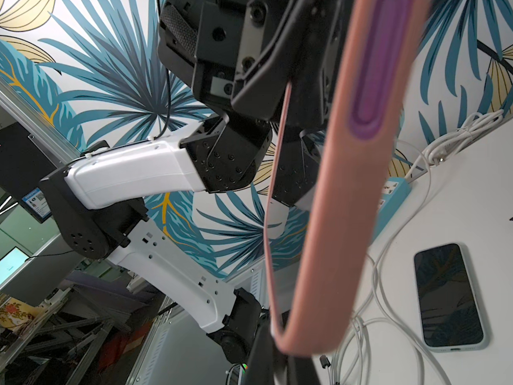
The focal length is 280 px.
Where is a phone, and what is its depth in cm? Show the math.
Location: (452, 327)
Endpoints: (433, 248), (458, 350)
Span in pixels = √((458 - 433)² + (350 - 248)²) = 105 px
Physical span ≈ 14.5 cm
Distance from the camera = focal length · physical span / span in pixels = 280 · 14.5 / 105 = 38.7 cm
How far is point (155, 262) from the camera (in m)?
0.394
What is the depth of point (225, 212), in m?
0.766
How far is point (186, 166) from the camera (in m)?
0.274
